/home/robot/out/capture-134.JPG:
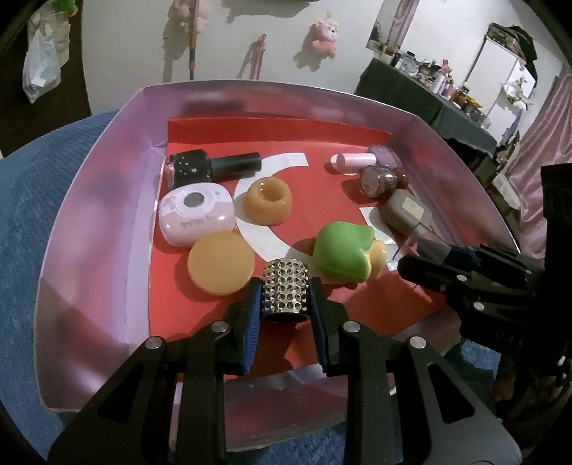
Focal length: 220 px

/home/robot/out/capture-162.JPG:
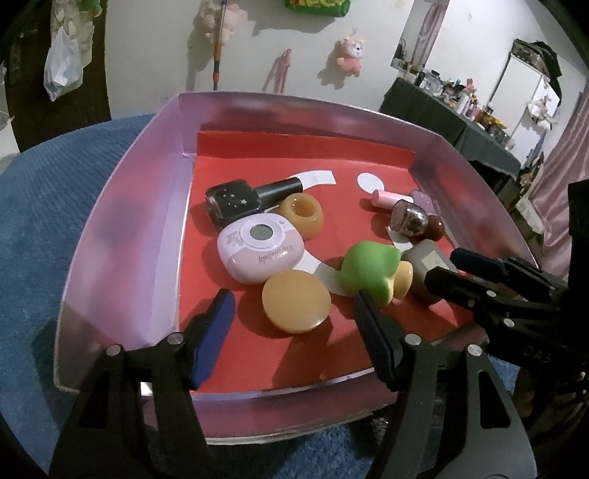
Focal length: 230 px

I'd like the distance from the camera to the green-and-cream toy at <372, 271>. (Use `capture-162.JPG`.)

12.6 centimetres

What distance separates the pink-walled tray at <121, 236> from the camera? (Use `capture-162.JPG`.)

8.9 centimetres

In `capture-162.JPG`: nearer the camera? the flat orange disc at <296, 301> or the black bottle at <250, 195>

the flat orange disc

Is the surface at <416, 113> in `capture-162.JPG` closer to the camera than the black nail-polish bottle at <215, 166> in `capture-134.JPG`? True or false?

false

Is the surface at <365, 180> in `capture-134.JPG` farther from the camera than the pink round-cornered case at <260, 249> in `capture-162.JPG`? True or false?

true

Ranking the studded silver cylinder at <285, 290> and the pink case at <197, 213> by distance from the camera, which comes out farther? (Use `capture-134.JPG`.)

the pink case

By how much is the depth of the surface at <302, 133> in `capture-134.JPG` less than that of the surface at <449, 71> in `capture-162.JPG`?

86.4 centimetres

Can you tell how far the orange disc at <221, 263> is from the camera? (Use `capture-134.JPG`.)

11.6 centimetres

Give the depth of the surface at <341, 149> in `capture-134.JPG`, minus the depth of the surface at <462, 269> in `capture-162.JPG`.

7.7 centimetres

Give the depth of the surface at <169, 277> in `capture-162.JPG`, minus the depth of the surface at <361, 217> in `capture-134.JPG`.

-6.0 centimetres

